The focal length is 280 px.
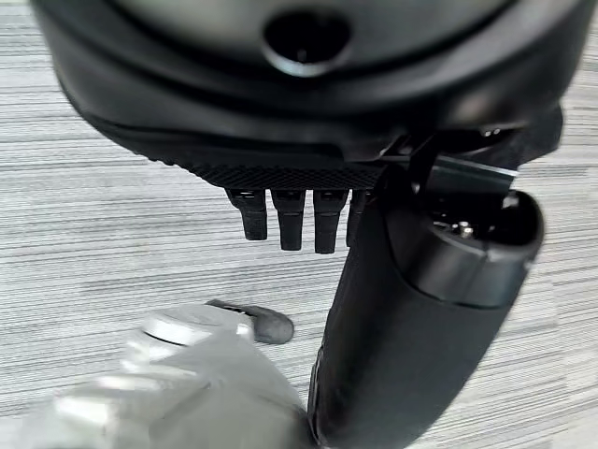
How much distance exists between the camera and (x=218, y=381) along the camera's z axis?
182 millimetres

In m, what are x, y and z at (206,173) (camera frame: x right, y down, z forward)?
(-0.031, -0.018, 0.082)

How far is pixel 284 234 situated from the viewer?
0.189m

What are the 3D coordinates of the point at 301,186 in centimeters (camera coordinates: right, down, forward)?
(-0.4, -1.5, 8.8)

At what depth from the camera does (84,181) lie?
1.614ft

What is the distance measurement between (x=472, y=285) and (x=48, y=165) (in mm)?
657

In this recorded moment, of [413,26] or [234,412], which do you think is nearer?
[413,26]

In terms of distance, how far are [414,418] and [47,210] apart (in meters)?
0.633

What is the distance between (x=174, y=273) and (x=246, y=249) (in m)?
0.134

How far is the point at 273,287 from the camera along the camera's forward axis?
54.9cm

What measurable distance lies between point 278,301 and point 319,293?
0.082 m

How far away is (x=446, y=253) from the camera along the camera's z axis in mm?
53

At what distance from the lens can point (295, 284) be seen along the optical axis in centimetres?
55.8

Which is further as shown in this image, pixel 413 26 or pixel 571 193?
pixel 571 193

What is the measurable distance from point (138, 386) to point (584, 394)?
99.9cm

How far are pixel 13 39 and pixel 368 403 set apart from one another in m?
0.766

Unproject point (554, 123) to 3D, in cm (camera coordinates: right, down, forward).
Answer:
(4.5, -2.1, 5.3)

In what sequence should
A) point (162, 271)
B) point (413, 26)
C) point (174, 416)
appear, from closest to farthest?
1. point (413, 26)
2. point (174, 416)
3. point (162, 271)

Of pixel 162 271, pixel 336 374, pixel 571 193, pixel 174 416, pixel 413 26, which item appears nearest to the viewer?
pixel 413 26

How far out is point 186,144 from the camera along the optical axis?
0.060 metres

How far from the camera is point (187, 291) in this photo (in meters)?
0.519

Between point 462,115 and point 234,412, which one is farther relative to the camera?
point 234,412

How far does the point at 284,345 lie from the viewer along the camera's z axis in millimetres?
550
